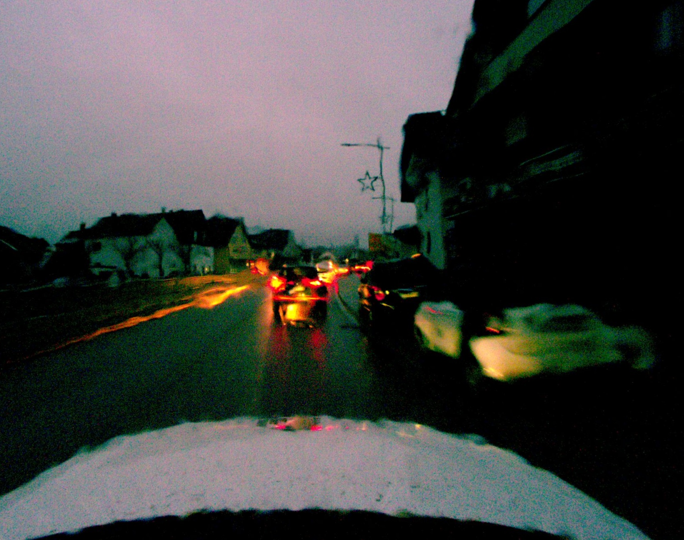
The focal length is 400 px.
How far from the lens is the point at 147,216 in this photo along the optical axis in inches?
2164

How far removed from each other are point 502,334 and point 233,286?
957 inches

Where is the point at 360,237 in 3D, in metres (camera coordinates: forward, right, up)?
(36.25, 1.42, 2.92)

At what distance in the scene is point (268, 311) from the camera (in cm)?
1253

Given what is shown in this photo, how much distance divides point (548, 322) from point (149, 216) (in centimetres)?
5861

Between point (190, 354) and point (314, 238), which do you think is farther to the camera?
point (314, 238)

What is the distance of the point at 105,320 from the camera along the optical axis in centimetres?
1037

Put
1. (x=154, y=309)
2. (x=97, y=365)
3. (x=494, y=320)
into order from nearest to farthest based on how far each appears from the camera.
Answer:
(x=494, y=320), (x=97, y=365), (x=154, y=309)

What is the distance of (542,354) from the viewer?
4400 millimetres

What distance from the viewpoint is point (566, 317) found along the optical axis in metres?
4.45

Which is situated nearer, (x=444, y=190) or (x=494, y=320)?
(x=494, y=320)

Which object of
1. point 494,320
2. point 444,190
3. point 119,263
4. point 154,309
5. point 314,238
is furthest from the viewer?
point 119,263

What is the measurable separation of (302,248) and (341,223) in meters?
23.8

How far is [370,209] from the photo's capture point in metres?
36.0

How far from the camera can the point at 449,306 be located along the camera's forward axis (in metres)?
5.23

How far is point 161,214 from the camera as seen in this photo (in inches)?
2161

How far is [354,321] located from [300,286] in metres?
2.38

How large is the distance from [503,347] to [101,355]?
21.2 feet

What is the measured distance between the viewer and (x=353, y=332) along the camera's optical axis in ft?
30.9

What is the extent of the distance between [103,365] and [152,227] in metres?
51.1

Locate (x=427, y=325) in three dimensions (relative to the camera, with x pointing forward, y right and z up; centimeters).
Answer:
(617, 122, -82)

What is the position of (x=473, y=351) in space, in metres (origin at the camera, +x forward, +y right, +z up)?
(4.53, 1.37, -0.86)

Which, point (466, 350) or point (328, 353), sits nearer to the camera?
point (466, 350)
